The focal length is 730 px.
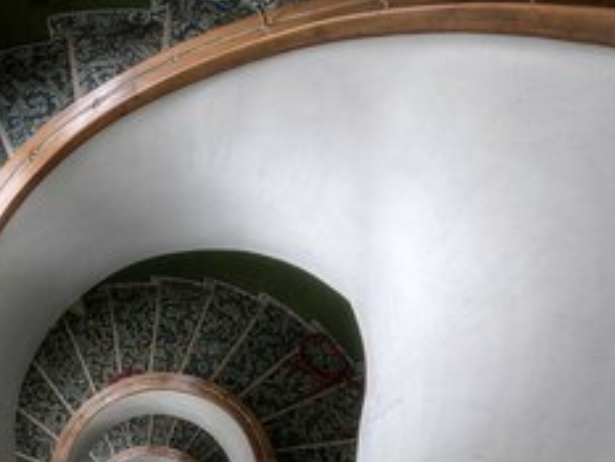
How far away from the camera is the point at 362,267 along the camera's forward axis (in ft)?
7.94

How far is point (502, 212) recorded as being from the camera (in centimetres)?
152

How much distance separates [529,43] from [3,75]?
2709mm

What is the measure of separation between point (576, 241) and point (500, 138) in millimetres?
349

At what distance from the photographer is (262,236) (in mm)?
3000

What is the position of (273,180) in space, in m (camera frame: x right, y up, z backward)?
(-0.14, 0.17, -2.60)

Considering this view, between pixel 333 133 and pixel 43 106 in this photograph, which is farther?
pixel 43 106

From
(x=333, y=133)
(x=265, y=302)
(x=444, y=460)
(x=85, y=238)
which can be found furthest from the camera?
(x=265, y=302)

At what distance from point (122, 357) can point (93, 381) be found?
23 centimetres

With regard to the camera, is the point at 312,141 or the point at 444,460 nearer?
the point at 444,460

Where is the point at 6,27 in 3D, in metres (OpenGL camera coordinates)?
(-1.43, 0.97, -3.31)

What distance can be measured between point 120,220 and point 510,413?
6.85 ft

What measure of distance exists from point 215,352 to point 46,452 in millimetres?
1274

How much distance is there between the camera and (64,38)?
339cm

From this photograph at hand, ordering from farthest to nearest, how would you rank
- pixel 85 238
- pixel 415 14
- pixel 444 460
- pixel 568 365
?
pixel 85 238 > pixel 415 14 > pixel 444 460 > pixel 568 365

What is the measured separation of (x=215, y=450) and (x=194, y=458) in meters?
0.18

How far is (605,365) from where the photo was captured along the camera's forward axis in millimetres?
1087

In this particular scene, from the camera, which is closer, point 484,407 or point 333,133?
point 484,407

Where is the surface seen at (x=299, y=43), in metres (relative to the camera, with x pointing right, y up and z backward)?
(-0.04, 0.50, -2.02)

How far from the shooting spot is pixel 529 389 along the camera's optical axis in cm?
124

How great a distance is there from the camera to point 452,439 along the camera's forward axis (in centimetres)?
143

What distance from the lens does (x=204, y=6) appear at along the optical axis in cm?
322

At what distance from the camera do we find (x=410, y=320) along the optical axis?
6.40 feet
